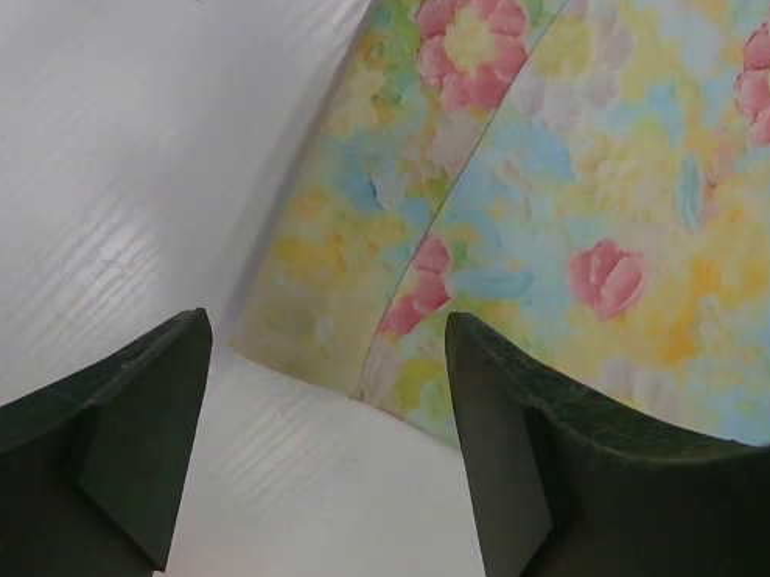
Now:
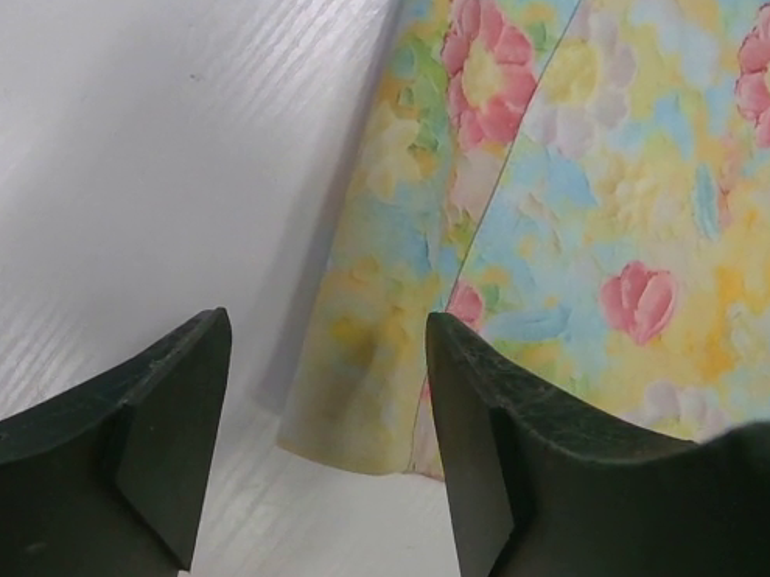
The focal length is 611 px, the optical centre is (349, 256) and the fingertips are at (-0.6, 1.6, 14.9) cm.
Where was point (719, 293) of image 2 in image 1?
[692, 282]
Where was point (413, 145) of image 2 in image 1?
[375, 95]
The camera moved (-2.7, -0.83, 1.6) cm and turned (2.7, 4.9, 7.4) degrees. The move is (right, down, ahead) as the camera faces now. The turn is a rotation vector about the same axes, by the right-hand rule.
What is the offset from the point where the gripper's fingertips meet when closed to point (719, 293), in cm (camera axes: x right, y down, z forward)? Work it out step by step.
Same point in image 1: (692, 282)
Lens distortion: small
With the camera's turn undone = (692, 282) rotated by (-2.7, -4.9, -7.4) degrees = (629, 270)
Parallax in x = 629 − 719 = -90 px
Pixels from centre = 629 − 349 = 280 px
Depth = (focal length × move right − pixels from centre × move ahead) ÷ parallax = (611 × (-2.7) − 280 × 1.6) ÷ (-90) = (-1649.7 − 448) ÷ (-90) = -2097.7 ÷ (-90) = 23.3 cm
Right of the camera ≈ 14.3 cm
Down from the camera ≈ 1.4 cm
From the fingertips = (right, down, depth) − fingertips = (14.3, 1.4, 23.3) − (-0.6, 1.6, 14.9) = (14.9, -0.2, 8.4) cm
Would the fingertips close on that exact spot? no
